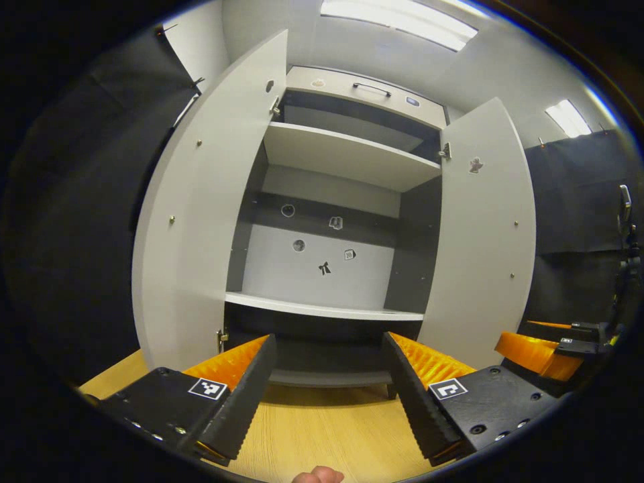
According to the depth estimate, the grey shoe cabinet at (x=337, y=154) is 19.0 in from the camera.
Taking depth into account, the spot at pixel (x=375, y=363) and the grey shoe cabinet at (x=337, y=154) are 25.9 in apart.
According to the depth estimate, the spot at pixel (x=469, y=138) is 13.1 in from the camera.
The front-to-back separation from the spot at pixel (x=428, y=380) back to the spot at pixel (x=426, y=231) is 16.7 in.
